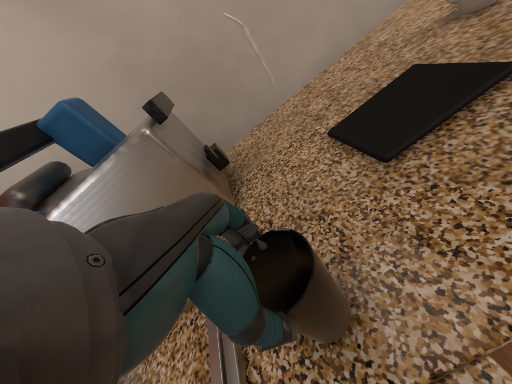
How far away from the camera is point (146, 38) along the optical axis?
0.692m

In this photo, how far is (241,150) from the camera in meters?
0.651

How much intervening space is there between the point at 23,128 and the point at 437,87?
33.79 inches

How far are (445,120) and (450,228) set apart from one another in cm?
17.8

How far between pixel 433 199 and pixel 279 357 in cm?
26.5

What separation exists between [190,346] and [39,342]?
0.355 meters

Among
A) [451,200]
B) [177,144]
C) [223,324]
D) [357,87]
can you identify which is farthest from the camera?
[357,87]

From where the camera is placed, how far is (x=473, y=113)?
0.889 ft

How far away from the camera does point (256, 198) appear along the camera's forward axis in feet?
1.437

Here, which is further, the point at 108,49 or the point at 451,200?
the point at 108,49

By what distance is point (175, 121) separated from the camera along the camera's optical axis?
1.616 ft

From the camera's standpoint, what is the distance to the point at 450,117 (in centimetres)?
28.3

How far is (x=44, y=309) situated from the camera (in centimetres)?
3.2

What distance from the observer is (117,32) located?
26.14 inches

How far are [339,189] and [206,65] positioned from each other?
0.769m

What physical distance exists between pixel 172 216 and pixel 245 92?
0.920 metres

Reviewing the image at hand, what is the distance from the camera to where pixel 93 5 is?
0.618 m

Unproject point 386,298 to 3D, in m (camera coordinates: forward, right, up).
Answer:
(0.202, 0.138, -0.113)

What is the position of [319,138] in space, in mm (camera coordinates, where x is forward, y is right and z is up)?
(441, 147, 124)

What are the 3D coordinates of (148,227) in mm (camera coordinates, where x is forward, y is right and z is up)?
(66, -37, -12)

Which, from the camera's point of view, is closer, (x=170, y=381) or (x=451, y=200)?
(x=451, y=200)

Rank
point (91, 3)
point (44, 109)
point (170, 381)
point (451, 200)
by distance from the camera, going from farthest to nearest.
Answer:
point (44, 109) > point (91, 3) > point (170, 381) > point (451, 200)

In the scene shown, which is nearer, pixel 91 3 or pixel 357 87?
pixel 357 87
